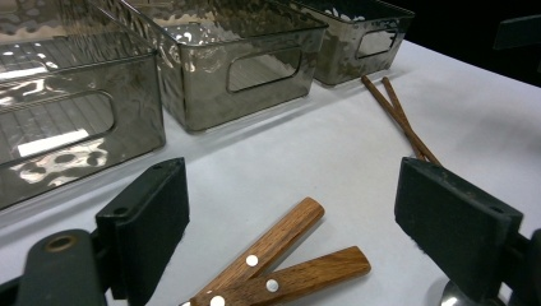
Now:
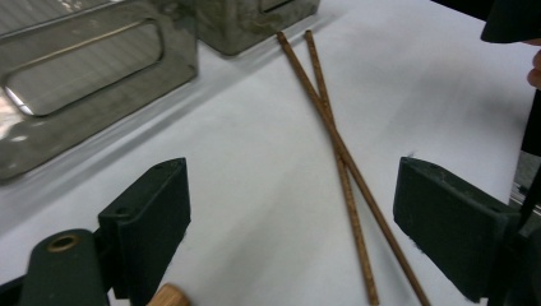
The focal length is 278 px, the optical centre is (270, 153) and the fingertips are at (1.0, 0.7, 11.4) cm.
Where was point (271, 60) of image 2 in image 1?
[358, 92]
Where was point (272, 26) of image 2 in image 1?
[358, 71]
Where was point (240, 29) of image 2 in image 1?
[339, 69]
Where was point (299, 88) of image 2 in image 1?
[382, 111]
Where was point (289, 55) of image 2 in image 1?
[371, 90]
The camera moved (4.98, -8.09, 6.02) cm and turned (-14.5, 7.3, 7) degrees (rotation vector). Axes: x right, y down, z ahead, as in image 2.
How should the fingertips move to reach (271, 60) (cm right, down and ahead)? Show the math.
Same point in image 1: (358, 92)
Lens distortion: small
With the camera's turn undone = (358, 92) rotated by (14.5, -7.3, -7) degrees = (314, 6)
Parallax in y = 6 - 60 = -54 px
Pixels from centre = 6 - 153 = -147 px
Depth = (focal length * move down - pixels from centre * move ahead) / parallax = (278 * (-8.09) - (-147) * 6.02) / (-54) = (-2249.02 - (-884.94)) / (-54) = -1364.08 / (-54) = 25.3 cm
Right of the camera = (x - centre x) * depth / focal length = (271 - 270) * 25.3 / 278 = 0.1 cm
Down from the camera = (y - centre y) * depth / focal length = (60 - 153) * 25.3 / 278 = -8.5 cm
From the fingertips = (right, down, depth) - fingertips = (0.1, -8.5, 25.3) - (1.0, 0.7, 11.4) = (-0.9, -9.2, 13.9) cm
Between the fingers? no
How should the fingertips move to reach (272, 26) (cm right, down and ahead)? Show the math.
Same point in image 1: (358, 71)
Lens distortion: small
With the camera's turn undone = (358, 71) rotated by (14.5, -7.3, -7) degrees = (312, -19)
Parallax in y = -19 - 26 = -45 px
Pixels from centre = -19 - 153 = -172 px
Depth = (focal length * move down - pixels from centre * move ahead) / parallax = (278 * (-8.09) - (-172) * 6.02) / (-45) = (-2249.02 - (-1035.44)) / (-45) = -1213.58 / (-45) = 27.0 cm
Right of the camera = (x - centre x) * depth / focal length = (272 - 270) * 27.0 / 278 = 0.2 cm
Down from the camera = (y - centre y) * depth / focal length = (26 - 153) * 27.0 / 278 = -12.3 cm
From the fingertips = (right, down, depth) - fingertips = (0.2, -12.3, 27.0) - (1.0, 0.7, 11.4) = (-0.8, -13.0, 15.6) cm
Between the fingers? no
